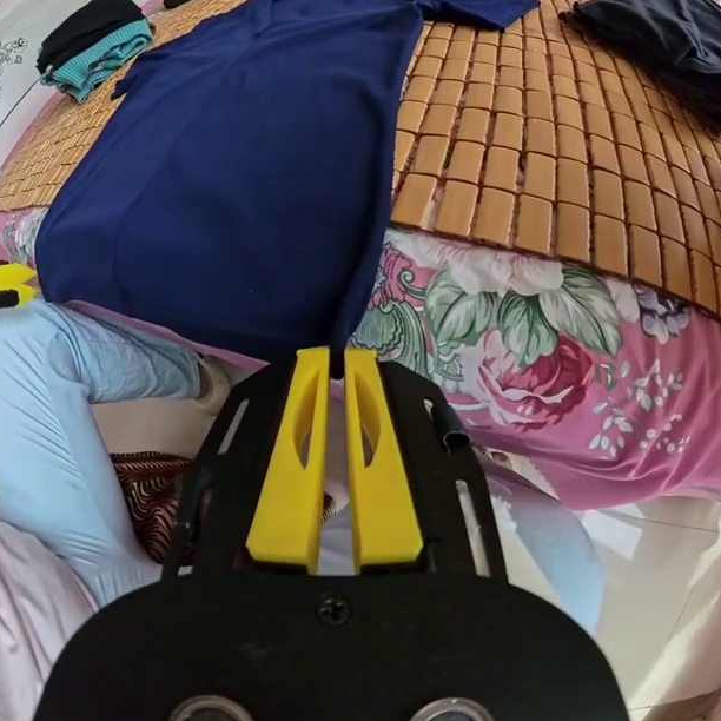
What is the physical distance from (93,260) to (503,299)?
0.358 metres

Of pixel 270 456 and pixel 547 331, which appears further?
pixel 547 331

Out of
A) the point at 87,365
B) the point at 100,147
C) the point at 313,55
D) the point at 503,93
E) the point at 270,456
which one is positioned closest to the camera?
the point at 270,456

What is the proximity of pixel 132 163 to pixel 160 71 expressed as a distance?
230 mm

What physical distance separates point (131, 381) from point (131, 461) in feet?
0.534

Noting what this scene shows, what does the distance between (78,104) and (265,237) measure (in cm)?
83.0

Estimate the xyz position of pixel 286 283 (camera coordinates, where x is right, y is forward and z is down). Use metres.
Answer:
(-0.046, 0.200, -0.048)

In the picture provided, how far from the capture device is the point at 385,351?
0.649 feet

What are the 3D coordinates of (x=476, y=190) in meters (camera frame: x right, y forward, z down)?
(0.076, 0.188, -0.107)

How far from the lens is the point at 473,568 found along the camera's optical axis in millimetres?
56

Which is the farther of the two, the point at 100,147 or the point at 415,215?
the point at 100,147

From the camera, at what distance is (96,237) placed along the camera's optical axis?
248 mm

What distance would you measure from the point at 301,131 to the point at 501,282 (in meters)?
0.188

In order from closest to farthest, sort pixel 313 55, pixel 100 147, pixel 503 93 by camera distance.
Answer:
pixel 503 93 < pixel 313 55 < pixel 100 147

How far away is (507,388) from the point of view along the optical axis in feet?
0.586

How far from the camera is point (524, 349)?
0.563 feet

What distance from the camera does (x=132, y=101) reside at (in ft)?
1.005

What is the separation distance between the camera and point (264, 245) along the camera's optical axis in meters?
0.207

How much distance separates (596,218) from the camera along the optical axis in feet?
0.548

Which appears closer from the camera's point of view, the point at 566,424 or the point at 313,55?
the point at 566,424

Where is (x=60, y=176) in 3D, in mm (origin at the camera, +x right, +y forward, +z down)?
(-470, 334, -289)

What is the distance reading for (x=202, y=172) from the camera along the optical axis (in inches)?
9.06

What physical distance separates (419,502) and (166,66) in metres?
0.600
